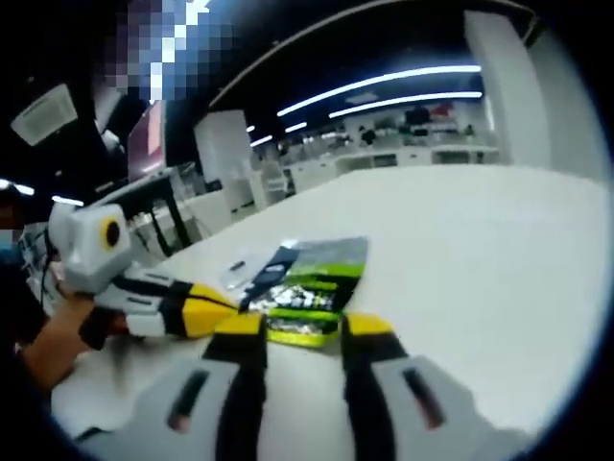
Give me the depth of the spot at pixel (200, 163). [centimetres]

I'd say 430.3 centimetres.

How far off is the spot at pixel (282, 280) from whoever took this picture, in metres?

The spot at pixel (282, 280) sits about 0.199 metres away.

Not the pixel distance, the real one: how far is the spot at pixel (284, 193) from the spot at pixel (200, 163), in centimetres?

~260.4 centimetres

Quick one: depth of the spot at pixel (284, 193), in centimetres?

Looks like 334.5 centimetres.

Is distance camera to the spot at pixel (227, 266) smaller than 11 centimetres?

No

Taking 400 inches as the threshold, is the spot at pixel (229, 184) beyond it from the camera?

No

